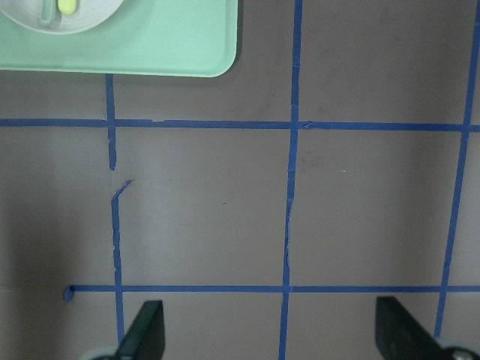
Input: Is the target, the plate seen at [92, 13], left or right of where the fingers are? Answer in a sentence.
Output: Relative to the gripper, the plate seen at [92, 13] is on the left.
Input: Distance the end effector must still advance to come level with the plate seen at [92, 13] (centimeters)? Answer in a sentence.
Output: The gripper's remaining advance to be level with the plate seen at [92, 13] is 29.5 centimeters.
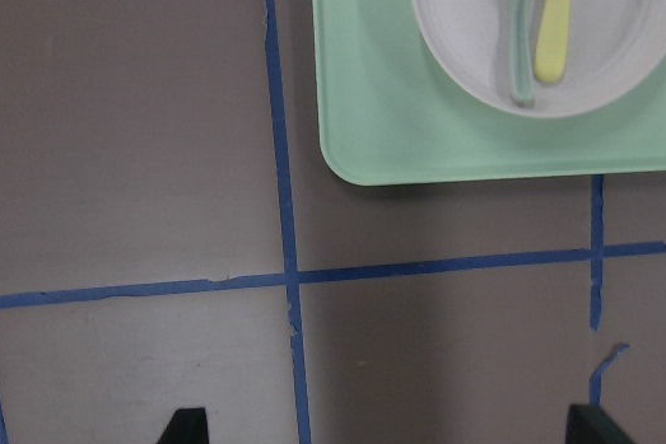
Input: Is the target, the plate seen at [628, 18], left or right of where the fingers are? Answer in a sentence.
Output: Relative to the gripper, the plate is on the right.
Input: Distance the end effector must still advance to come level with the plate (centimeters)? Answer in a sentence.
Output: The gripper's remaining advance to be level with the plate is 32.0 centimeters.
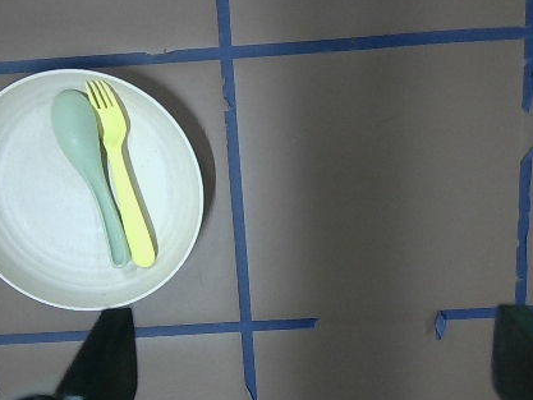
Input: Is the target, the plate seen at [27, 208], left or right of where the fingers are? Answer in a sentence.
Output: Relative to the gripper, the plate seen at [27, 208] is on the left.
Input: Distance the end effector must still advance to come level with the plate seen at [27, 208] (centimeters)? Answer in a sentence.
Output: The gripper's remaining advance to be level with the plate seen at [27, 208] is 33.9 centimeters.
